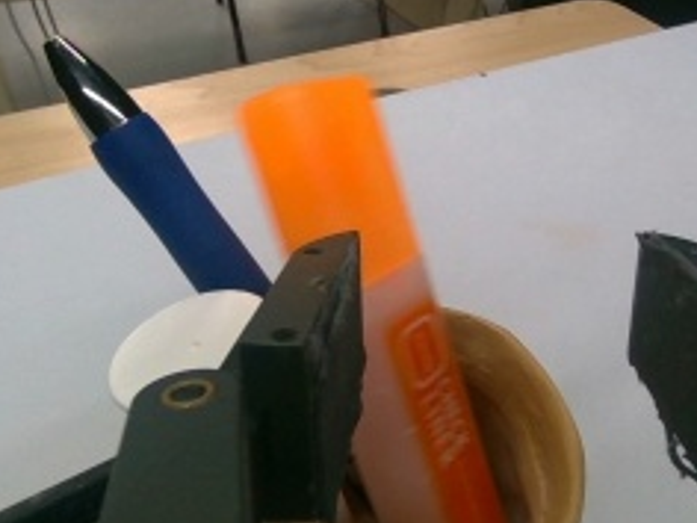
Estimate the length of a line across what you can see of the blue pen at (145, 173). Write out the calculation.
True span ≈ 1.0 cm
Opposite edges: (122, 190), (175, 153)
Apparent span = √((175 - 122)² + (190 - 153)²) = 65 px
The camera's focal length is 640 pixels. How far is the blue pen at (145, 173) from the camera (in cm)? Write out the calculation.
Distance from the camera = focal length · true span / apparent span = 640 · 1.0 / 65 = 9.8 cm
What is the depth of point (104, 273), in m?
0.242
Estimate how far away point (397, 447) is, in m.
0.119
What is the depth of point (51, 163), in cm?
32.0
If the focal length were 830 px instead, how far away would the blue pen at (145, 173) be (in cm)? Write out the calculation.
Distance from the camera = focal length · true span / apparent span = 830 · 1.0 / 65 = 12.8 cm
